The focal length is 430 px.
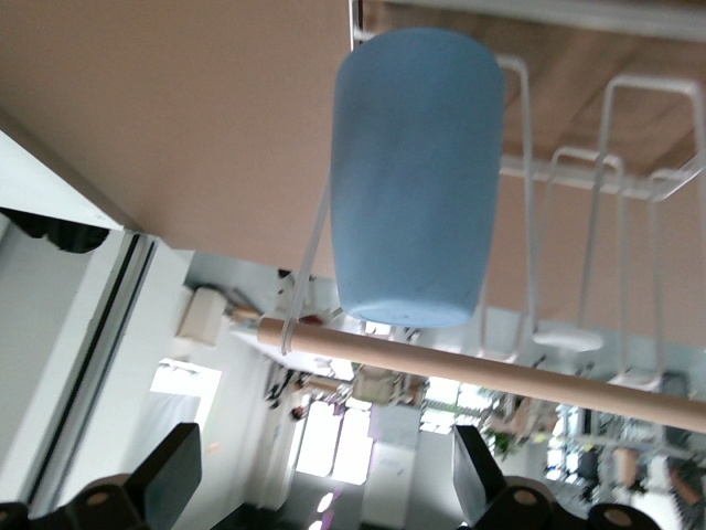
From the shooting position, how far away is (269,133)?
0.348 meters

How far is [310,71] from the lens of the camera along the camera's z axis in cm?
27.2

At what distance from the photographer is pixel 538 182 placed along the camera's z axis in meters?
0.329

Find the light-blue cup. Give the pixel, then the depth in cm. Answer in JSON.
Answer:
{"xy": [414, 178], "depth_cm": 16.7}

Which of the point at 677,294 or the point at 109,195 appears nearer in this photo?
the point at 677,294

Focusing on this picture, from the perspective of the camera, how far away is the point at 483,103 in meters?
0.177

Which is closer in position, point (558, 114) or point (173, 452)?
point (173, 452)

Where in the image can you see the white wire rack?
(602, 166)

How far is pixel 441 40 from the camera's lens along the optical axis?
174mm

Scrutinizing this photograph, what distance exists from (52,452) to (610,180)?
724 millimetres

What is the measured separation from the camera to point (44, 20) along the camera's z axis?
10.86 inches

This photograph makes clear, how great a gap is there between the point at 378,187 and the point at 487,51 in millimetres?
78

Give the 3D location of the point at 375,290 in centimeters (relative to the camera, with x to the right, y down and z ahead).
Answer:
(0.8, 0.8, 17.0)

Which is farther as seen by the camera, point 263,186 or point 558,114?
point 263,186

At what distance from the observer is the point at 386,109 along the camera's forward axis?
175 millimetres

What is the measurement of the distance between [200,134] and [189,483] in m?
0.307

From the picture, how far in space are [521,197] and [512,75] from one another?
13.5 cm

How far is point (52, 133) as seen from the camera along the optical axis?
0.423 meters

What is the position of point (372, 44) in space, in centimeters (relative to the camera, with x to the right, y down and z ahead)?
(0.7, -9.8, 18.5)
